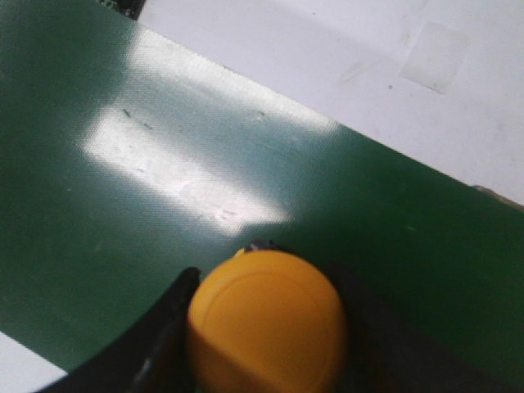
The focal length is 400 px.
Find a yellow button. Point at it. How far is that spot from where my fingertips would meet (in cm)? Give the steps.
Where the fingertips would meet: at (269, 297), depth ~ 11.7 cm
Yellow button: at (266, 325), depth ~ 8.9 cm
Forward = object depth - fingertip depth = 8.9 - 11.7 = -2.8 cm
Right of the fingertips ~ -0.1 cm
Down from the fingertips ~ -0.2 cm
Total distance = sqrt(forward**2 + right**2 + down**2) = sqrt((-2.8)**2 + (-0.1)**2 + (-0.2)**2) = 2.8 cm
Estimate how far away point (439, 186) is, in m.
0.170
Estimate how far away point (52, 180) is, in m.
0.181
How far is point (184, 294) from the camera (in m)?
0.096
